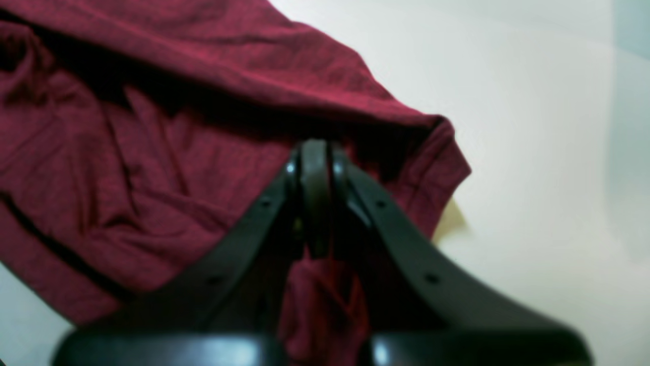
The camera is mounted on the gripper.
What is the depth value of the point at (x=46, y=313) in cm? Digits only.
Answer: 12.9
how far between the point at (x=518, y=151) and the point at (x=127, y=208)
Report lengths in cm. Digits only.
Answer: 22.3
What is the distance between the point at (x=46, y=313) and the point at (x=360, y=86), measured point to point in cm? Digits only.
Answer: 19.2
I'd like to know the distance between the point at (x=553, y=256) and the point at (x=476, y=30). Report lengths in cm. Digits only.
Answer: 15.6
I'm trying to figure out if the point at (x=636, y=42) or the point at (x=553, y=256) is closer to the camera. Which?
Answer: point at (x=553, y=256)
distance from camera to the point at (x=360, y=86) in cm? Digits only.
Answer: 15.6
